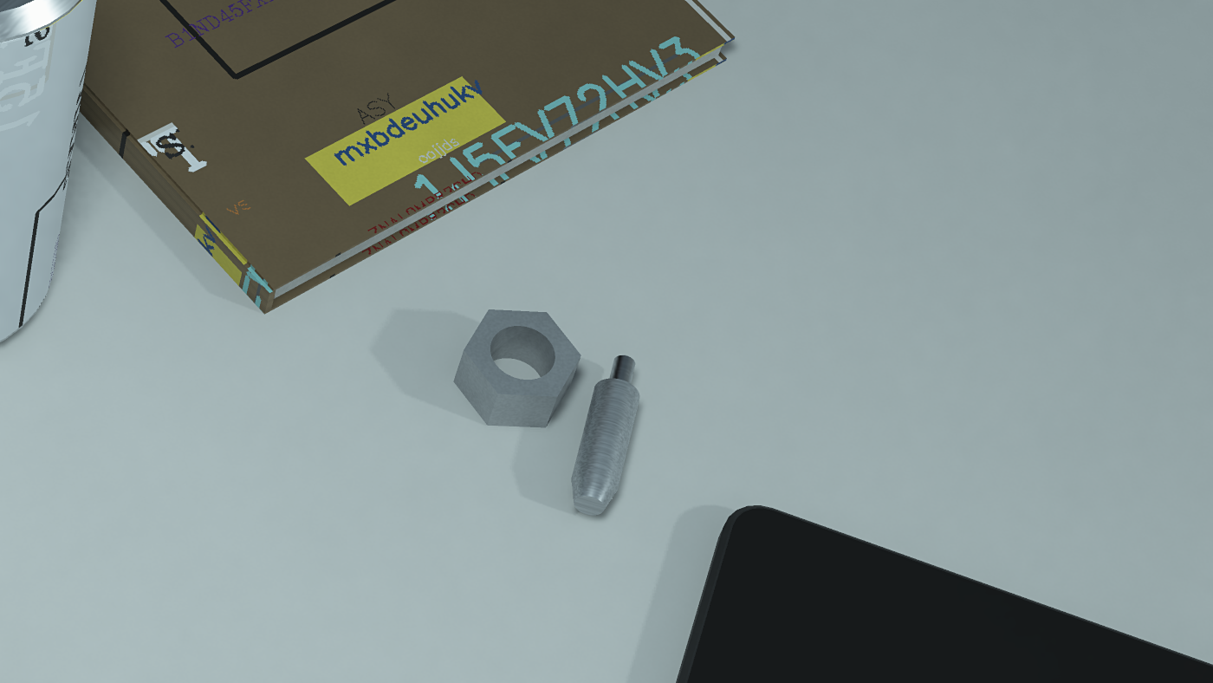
Is the camera more than 1.2 metres away from the nut at (x=527, y=347)? Answer in JSON.
Answer:
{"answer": false}
Depth reading at the point at (x=130, y=601) in m? Answer in JSON.
Answer:
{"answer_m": 0.757}
Roughly how far is the plug at (x=606, y=439) from the nut at (x=527, y=347) in the actual scene in m? Answer in JSON.
Answer:
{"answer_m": 0.035}
What depth would a depth sensor at the camera report for the point at (x=162, y=596) in m? Answer in JSON.
Answer:
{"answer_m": 0.760}
Distance between the point at (x=581, y=515) and the point at (x=259, y=0) please
Report lengths in m. Answer in JSON.
Answer:
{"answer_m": 0.168}
